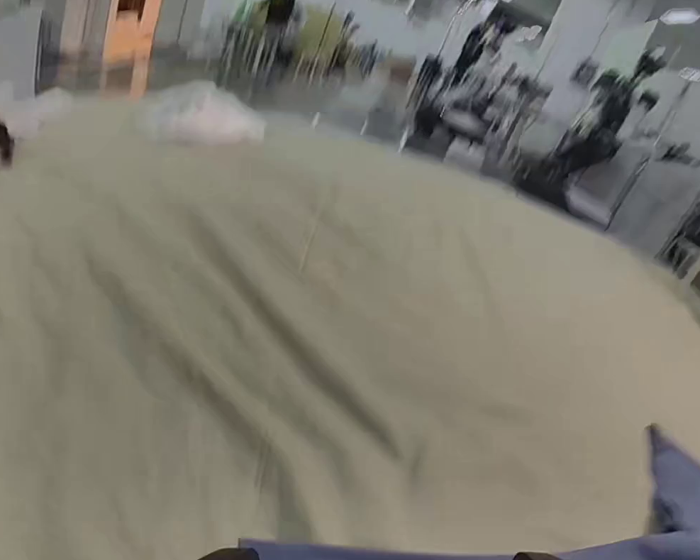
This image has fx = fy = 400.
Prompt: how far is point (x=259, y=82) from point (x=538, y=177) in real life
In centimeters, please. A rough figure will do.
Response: about 352 cm

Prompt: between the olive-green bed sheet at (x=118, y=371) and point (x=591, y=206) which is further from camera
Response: point (x=591, y=206)

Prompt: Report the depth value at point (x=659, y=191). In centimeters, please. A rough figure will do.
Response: about 248 cm

